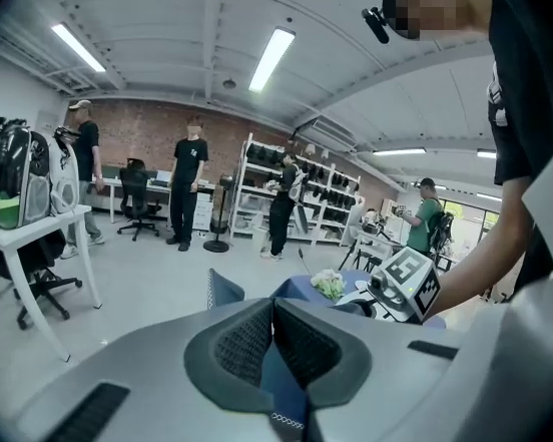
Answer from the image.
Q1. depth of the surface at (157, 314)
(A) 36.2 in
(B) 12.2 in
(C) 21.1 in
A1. A

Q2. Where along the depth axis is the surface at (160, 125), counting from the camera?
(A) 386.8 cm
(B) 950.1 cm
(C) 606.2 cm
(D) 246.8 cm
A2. D

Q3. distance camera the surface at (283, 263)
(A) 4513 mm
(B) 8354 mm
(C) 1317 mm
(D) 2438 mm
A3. D

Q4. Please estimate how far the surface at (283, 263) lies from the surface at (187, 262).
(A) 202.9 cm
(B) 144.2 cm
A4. B

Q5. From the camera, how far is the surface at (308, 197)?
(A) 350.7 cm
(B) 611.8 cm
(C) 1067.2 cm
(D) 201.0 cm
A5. A

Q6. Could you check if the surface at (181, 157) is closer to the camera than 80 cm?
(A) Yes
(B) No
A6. B

